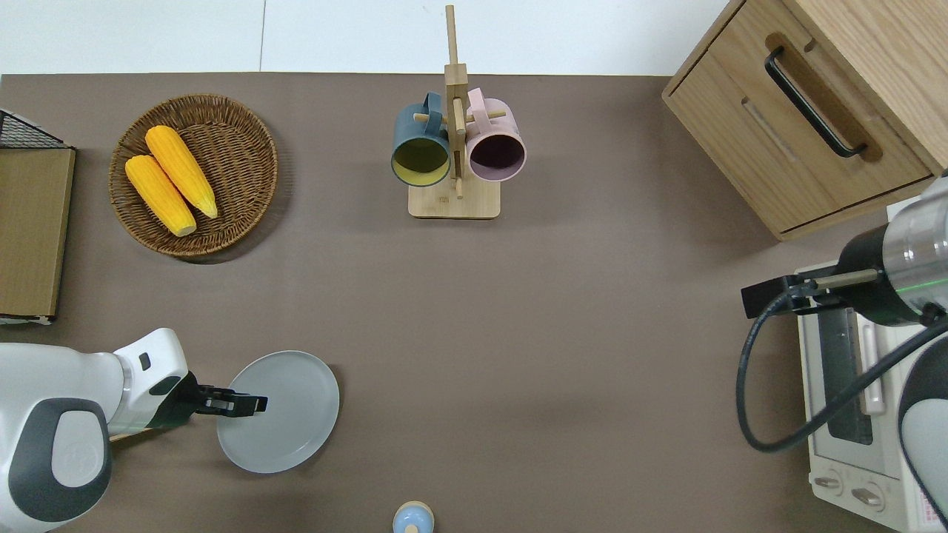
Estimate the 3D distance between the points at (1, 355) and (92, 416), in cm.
9.2
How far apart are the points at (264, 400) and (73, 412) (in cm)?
27.0
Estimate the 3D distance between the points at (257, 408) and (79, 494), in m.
0.265
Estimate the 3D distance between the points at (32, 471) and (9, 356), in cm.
11.0
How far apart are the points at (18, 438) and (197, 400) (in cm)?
19.8
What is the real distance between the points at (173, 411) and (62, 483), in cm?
16.1
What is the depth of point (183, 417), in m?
0.629
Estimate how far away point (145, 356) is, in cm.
57.4
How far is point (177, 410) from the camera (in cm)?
61.6
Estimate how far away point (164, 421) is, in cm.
61.1
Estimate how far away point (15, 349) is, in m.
0.481
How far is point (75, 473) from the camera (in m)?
0.466
